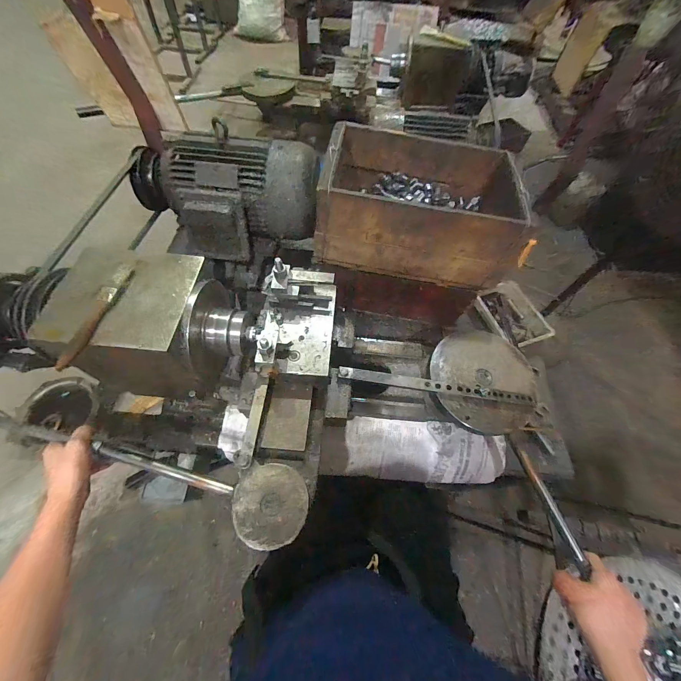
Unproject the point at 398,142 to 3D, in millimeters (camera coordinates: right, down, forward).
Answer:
(119, -404, 616)

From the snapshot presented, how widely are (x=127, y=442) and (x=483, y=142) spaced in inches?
43.31

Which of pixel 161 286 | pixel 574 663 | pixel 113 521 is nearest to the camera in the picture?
pixel 161 286

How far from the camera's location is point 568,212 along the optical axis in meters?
1.936

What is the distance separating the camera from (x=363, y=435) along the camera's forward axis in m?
0.600

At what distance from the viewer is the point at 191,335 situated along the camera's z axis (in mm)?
419

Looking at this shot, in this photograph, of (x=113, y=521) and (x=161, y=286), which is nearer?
(x=161, y=286)

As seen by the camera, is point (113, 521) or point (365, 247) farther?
point (113, 521)

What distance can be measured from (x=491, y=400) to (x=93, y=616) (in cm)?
141.7

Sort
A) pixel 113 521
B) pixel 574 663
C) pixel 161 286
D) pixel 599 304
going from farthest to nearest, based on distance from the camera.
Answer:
pixel 599 304 > pixel 113 521 > pixel 574 663 > pixel 161 286

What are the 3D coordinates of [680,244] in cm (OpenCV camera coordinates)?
(122.4, -34.6, 108.5)

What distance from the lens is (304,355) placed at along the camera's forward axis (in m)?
0.484

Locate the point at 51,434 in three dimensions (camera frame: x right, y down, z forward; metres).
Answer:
(-0.448, 0.145, 0.467)

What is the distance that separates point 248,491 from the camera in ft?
1.362

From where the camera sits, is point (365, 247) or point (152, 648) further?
point (152, 648)

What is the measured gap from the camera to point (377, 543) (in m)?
0.528

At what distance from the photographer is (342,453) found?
24.75 inches

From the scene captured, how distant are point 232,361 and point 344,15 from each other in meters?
2.310

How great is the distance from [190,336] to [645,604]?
0.875 m

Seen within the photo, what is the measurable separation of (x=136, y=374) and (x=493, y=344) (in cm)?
63.5

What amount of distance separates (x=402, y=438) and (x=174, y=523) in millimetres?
1069

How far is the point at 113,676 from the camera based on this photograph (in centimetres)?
94.0

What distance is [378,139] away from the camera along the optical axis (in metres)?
0.607
